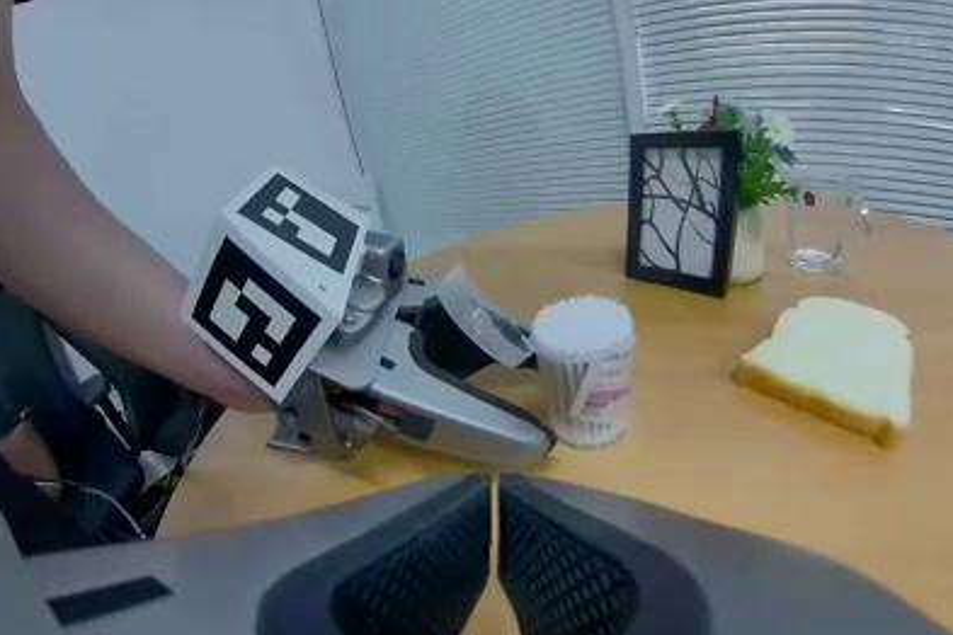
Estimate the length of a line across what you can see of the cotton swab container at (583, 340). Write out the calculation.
Actual span ≈ 4.6 cm
Edges: (541, 372), (629, 372)
Span in pixels = 629 − 541 = 88 px
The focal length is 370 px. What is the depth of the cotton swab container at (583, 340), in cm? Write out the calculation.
Distance from the camera = focal length × actual span ÷ span in pixels = 370 × 4.6 ÷ 88 = 19.3 cm
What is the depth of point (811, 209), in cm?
31.9
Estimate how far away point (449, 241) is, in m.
1.267
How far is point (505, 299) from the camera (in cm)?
40.7
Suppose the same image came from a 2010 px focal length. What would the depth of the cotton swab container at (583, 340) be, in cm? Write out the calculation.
Distance from the camera = focal length × actual span ÷ span in pixels = 2010 × 4.6 ÷ 88 = 105.1 cm
